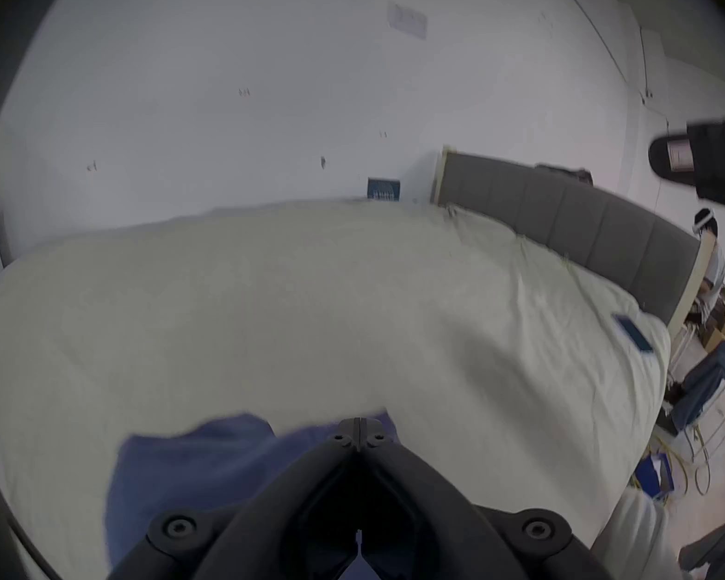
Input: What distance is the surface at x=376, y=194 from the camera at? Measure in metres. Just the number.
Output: 1.210
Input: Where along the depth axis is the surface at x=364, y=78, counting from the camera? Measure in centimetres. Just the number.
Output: 90.8
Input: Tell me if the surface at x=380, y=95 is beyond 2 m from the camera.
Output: No.
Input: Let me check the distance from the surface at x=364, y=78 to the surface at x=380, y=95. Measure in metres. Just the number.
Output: 0.105
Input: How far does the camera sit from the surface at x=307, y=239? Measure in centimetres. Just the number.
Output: 60.4
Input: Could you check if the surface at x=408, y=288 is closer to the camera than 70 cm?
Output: Yes.
